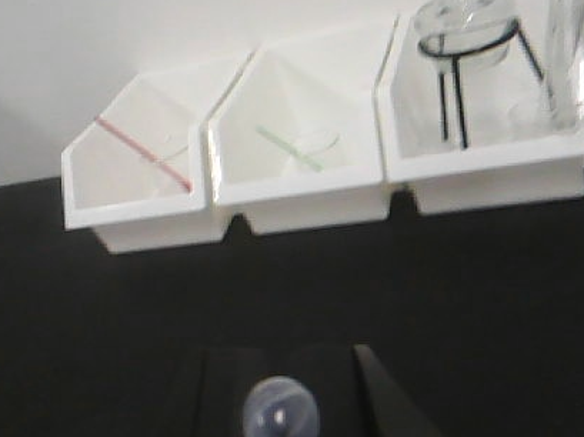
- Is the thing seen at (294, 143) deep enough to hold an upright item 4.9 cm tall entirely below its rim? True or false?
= True
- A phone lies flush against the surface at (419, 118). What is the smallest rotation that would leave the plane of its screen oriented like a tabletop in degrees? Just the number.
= 81
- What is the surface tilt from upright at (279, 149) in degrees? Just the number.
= 6
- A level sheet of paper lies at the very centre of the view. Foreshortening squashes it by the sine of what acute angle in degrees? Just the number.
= 30
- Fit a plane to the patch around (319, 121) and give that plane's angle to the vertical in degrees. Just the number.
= 27
